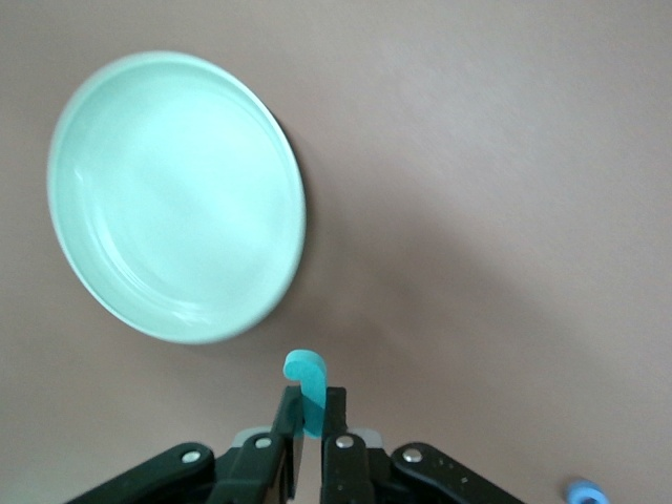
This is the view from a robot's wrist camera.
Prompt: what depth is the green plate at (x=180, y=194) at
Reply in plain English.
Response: Looking through the camera, the green plate at (x=180, y=194) is about 29.9 cm away.

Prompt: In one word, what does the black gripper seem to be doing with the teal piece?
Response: Grasping

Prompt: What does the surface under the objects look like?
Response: It is a plain, smooth, greyish-beige surface.

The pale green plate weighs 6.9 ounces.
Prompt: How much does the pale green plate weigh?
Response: The pale green plate weighs 6.9 ounces.

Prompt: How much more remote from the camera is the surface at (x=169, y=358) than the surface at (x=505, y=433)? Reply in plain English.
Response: From the camera, the surface at (x=169, y=358) is more distant than the surface at (x=505, y=433) by 4.8 cm.

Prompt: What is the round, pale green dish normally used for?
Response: Serving or holding food

